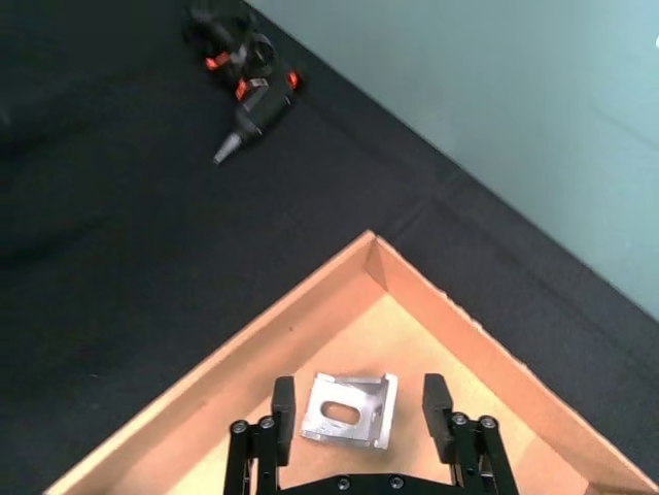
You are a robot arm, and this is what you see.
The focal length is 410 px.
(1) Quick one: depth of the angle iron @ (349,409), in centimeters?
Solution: Somewhere near 23cm.
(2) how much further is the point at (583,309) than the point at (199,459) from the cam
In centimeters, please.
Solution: About 8cm.
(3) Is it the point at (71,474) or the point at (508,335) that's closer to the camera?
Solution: The point at (71,474) sits closer.
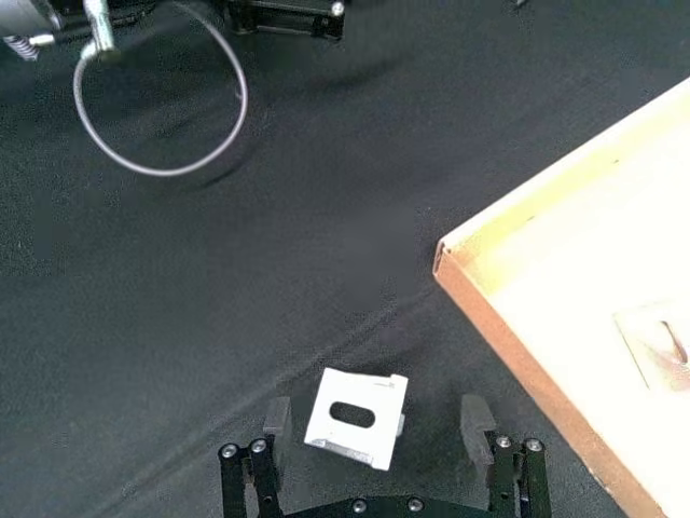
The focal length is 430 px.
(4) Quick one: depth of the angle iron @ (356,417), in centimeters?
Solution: Somewhere near 20cm.
